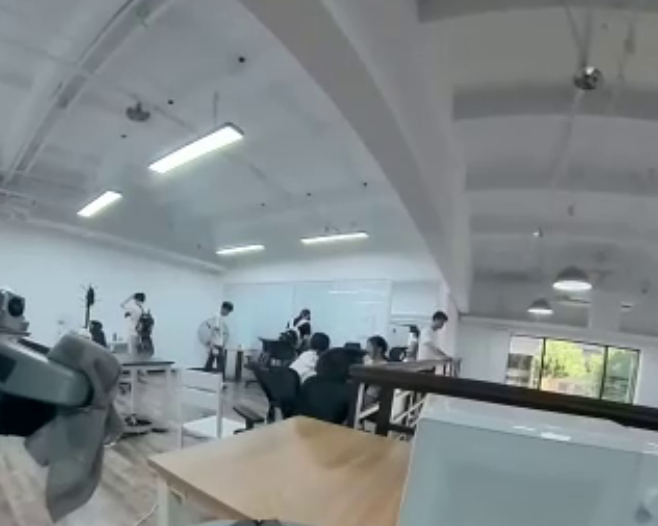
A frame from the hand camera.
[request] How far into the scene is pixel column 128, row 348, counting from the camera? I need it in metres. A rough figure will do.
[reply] 5.0 m.
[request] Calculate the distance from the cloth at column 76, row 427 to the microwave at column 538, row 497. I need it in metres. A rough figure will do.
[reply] 0.6 m.
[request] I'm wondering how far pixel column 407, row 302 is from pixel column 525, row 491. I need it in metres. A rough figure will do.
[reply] 5.9 m.
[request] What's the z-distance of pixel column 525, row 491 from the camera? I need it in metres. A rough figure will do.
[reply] 0.4 m.
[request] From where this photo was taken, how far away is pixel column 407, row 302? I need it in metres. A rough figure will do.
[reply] 6.1 m.
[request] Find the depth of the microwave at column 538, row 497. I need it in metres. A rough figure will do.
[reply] 0.4 m.
